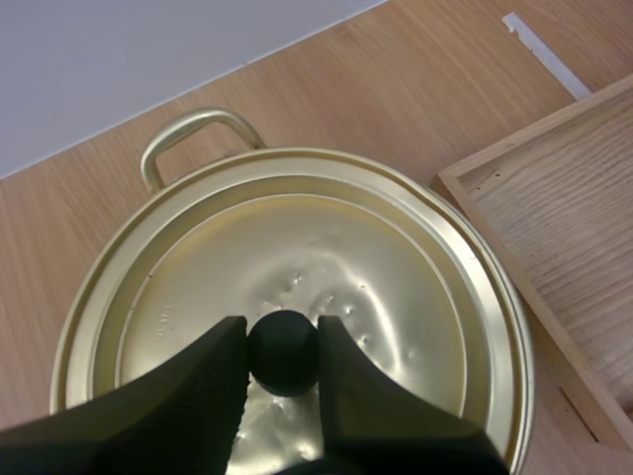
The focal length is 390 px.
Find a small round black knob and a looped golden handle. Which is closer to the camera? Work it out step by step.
Small round black knob: at (285, 354), depth ≈ 12.0 cm
Looped golden handle: at (192, 120), depth ≈ 15.7 cm
Depths: 12.0 < 15.7
Closer: small round black knob
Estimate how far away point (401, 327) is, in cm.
14.5
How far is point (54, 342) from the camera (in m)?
0.221
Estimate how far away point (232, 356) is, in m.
0.109
